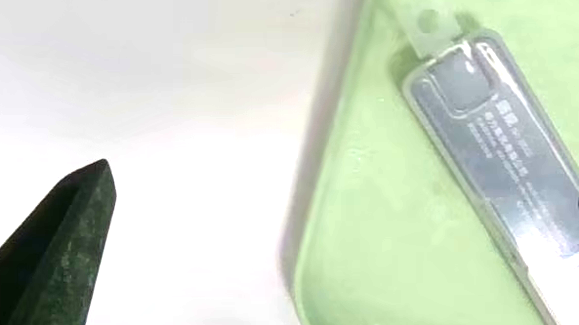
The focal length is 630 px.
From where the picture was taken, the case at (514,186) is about 214 mm away.
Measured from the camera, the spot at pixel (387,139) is 228 mm away.
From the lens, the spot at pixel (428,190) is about 230 mm away.
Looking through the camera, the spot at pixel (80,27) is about 229 mm away.
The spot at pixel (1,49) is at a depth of 231 mm.
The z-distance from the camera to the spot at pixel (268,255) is 236 mm.
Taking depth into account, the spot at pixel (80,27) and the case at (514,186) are 162 mm apart.
